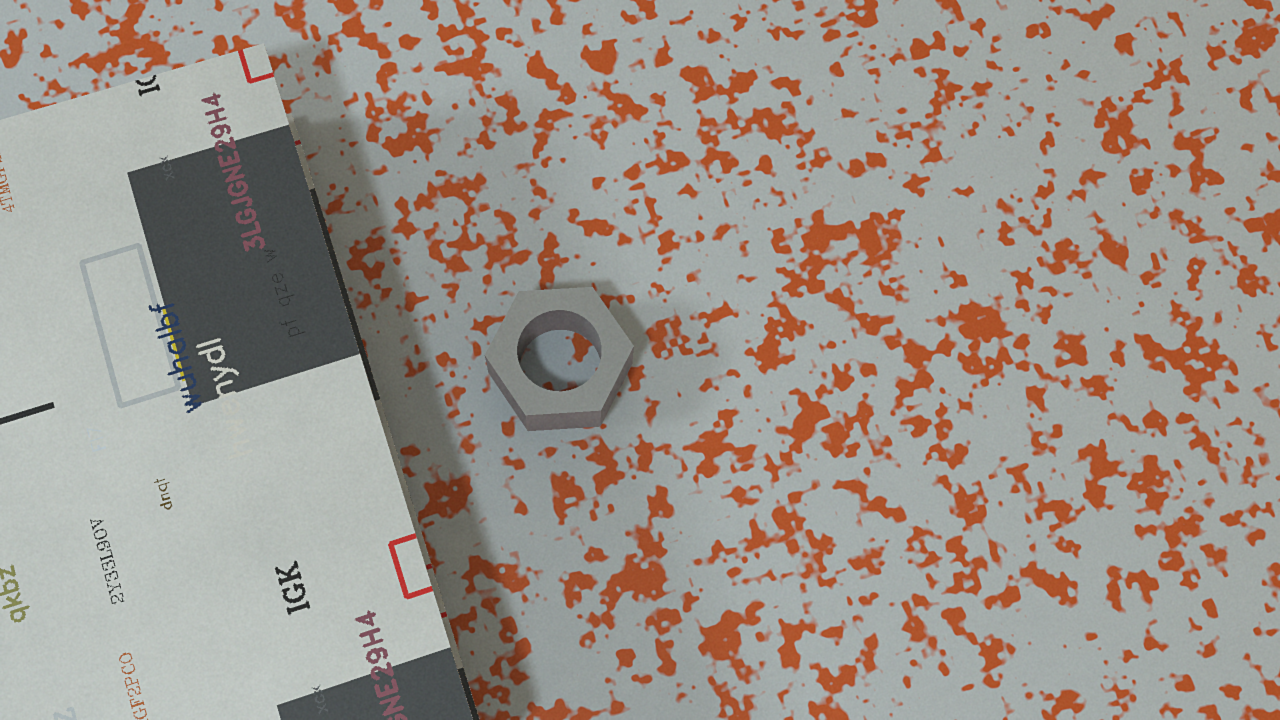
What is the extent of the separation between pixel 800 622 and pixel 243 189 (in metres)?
0.137

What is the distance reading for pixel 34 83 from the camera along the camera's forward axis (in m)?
0.381

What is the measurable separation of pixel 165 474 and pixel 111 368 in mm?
23

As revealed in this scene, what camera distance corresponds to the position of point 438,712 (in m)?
0.312

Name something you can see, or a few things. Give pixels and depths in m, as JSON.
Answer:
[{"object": "nut", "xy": [545, 318], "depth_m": 0.360}]

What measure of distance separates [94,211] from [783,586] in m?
0.152

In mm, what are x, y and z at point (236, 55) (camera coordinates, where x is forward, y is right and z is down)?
(346, -78, -59)

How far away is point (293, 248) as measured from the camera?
33.5cm

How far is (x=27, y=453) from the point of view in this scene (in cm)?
32.3

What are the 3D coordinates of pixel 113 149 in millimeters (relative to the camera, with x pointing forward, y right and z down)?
(340, -100, -40)

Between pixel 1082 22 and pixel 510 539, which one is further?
pixel 1082 22

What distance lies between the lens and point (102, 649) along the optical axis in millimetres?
314

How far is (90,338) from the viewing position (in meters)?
0.329

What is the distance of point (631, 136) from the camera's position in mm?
381

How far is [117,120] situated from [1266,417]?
0.780 feet

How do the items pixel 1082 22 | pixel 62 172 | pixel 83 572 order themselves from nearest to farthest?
1. pixel 83 572
2. pixel 62 172
3. pixel 1082 22

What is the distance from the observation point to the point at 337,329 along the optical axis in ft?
1.086

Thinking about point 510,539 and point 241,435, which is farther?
point 510,539
